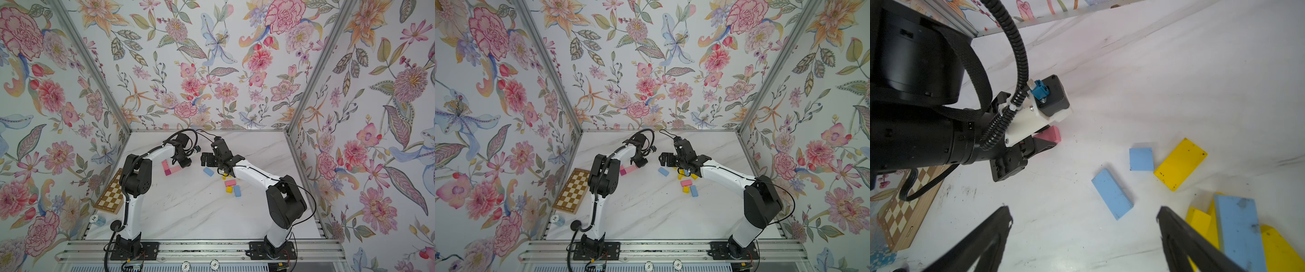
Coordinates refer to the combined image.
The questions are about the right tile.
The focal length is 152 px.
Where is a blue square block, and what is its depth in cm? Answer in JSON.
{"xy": [1141, 158], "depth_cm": 21.3}
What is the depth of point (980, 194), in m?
0.326
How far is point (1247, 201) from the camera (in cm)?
15.1
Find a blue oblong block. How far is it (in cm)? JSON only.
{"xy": [1111, 193], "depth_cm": 21.5}
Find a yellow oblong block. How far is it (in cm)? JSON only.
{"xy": [1180, 164], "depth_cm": 19.3}
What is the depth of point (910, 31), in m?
0.100
